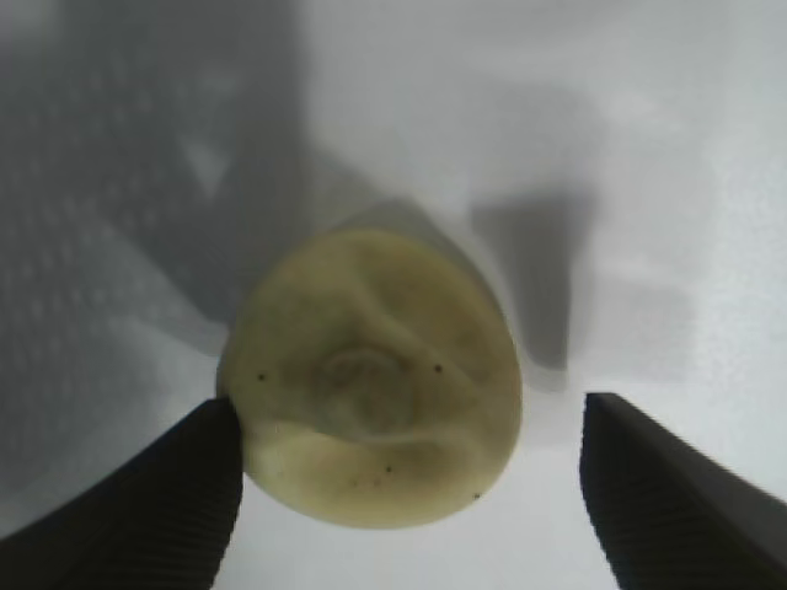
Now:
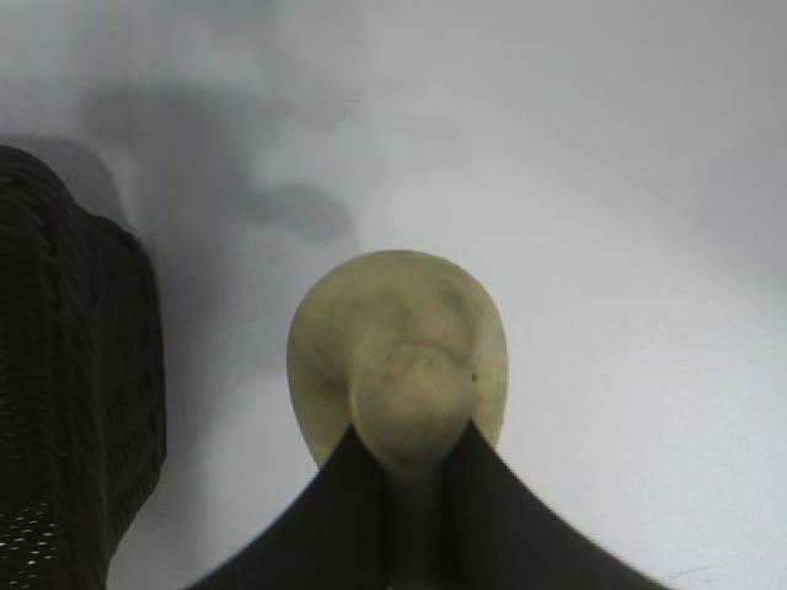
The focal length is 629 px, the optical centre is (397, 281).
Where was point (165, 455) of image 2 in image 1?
out of view
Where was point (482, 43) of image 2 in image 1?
out of view
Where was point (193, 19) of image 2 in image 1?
out of view
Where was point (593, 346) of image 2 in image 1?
[734, 374]
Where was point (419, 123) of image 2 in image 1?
out of view
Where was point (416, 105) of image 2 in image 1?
out of view
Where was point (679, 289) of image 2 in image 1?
out of view
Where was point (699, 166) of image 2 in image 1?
out of view
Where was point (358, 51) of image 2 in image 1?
out of view
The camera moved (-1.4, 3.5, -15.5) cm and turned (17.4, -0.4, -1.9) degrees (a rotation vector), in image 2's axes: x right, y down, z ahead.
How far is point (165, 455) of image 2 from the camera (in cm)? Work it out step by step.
In image 1: out of view, so can't triangulate
Estimated depth ≈ 29.7 cm
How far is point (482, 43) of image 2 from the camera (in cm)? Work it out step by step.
In image 1: out of view, so can't triangulate
Estimated depth ≈ 29.4 cm
